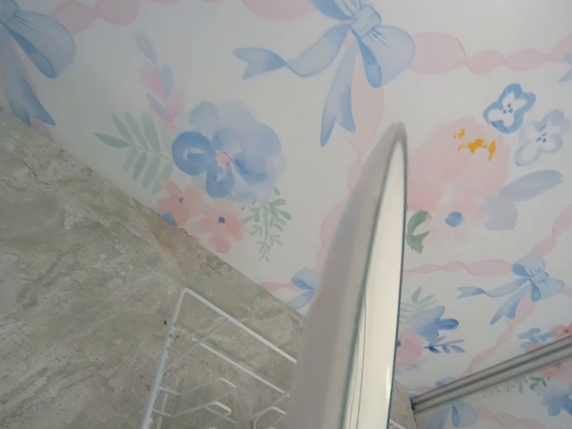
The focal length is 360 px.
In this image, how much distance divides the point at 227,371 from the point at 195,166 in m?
0.28

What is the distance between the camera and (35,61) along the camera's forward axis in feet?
1.43

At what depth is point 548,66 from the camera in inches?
18.27

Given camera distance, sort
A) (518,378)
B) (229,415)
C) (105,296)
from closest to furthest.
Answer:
(105,296) < (229,415) < (518,378)

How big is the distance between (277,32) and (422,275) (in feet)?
1.52

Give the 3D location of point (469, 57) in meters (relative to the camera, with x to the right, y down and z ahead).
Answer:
(0.220, -0.172, 0.456)

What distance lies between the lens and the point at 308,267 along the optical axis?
0.64 m

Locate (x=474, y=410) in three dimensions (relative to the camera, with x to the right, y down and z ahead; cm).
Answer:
(47.2, 46.1, 83.7)

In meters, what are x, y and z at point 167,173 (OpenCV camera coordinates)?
(-0.170, -0.051, 0.522)

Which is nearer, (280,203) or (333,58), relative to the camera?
(333,58)

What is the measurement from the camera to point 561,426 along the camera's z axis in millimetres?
709

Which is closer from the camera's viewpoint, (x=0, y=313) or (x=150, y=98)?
(x=0, y=313)

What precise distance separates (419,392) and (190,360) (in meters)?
0.72

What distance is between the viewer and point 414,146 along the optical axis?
20.40 inches

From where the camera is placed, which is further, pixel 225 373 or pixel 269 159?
pixel 269 159

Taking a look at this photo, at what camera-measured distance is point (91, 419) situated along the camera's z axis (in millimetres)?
321

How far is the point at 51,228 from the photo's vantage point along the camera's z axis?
1.339ft

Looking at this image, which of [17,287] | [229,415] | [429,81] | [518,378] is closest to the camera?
[17,287]

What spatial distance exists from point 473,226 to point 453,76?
24.9 cm

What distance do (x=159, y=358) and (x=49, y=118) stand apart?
1.040ft

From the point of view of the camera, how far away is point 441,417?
88.0cm

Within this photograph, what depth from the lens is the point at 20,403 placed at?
0.29m

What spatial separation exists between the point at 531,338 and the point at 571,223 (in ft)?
1.05
